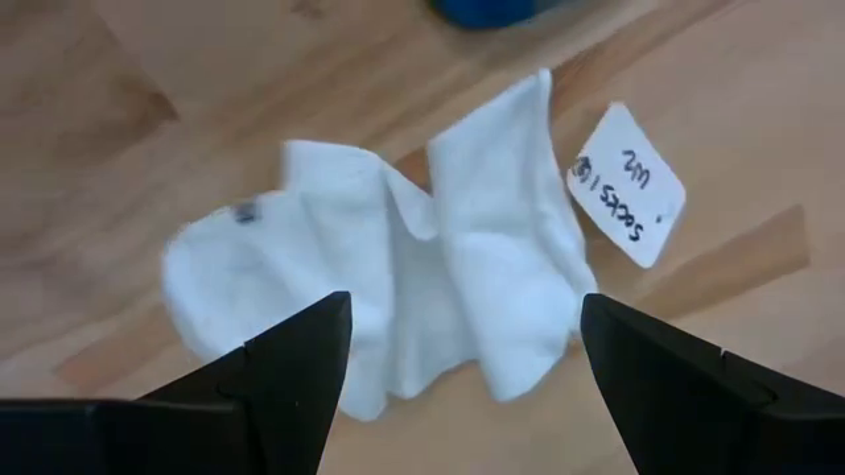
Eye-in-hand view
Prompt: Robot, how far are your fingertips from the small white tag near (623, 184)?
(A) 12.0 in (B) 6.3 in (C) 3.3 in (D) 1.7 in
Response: (C) 3.3 in

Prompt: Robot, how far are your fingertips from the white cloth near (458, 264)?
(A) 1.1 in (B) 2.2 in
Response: (A) 1.1 in

